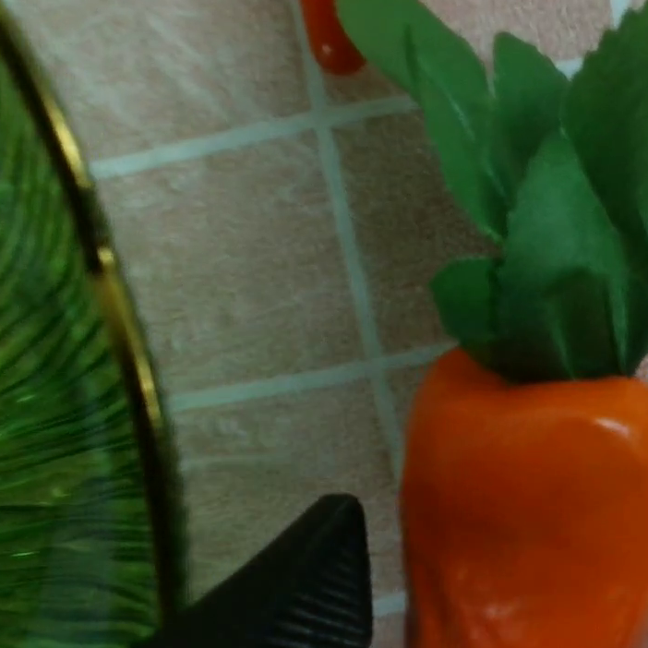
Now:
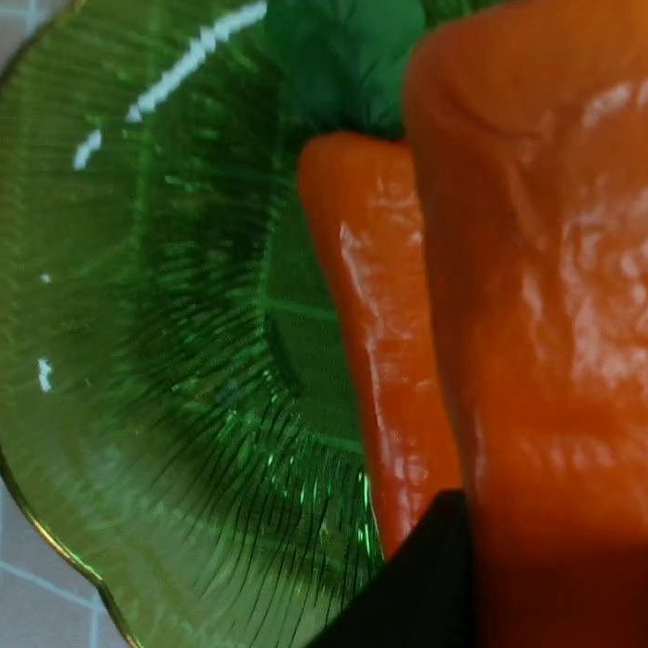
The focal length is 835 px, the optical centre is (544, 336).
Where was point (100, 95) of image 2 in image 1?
out of view
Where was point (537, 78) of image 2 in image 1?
moved
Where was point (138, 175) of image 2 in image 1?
out of view
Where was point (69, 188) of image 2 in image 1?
out of view
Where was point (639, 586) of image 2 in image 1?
moved
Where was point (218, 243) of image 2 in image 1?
out of view
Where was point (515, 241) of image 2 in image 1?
moved
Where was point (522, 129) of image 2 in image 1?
moved
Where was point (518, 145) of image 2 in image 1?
moved
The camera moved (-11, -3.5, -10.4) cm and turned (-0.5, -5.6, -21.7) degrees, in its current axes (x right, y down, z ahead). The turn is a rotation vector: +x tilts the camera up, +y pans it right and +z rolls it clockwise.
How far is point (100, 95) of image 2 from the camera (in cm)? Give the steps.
In image 1: out of view, so can't triangulate
Estimated depth: about 24.2 cm
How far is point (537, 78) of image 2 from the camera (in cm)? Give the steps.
In image 1: it moved, so can't triangulate
Estimated depth: about 8.3 cm
